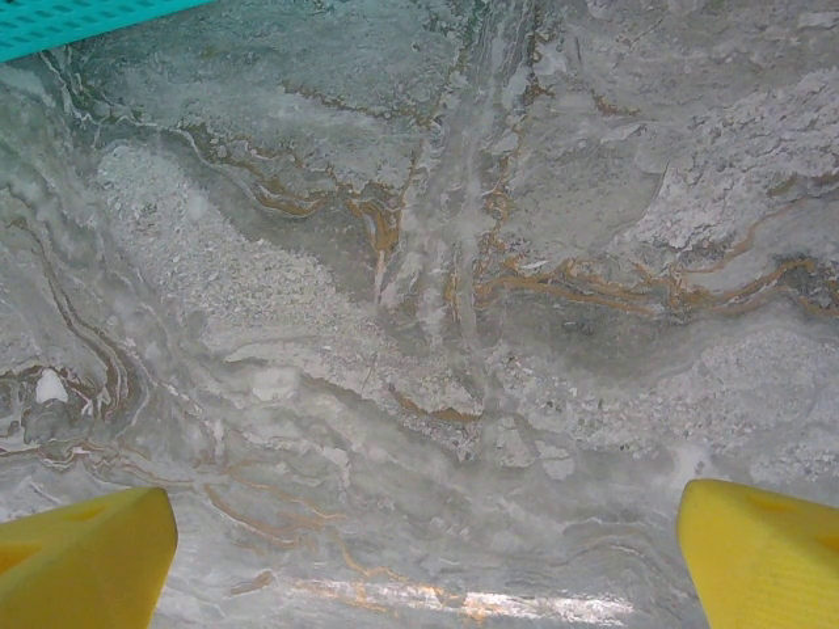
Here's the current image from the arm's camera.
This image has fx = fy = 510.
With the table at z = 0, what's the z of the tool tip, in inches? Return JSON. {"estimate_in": 4.4}
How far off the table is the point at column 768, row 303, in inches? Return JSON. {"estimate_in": 0.0}
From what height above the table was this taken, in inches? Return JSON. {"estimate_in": 8.0}
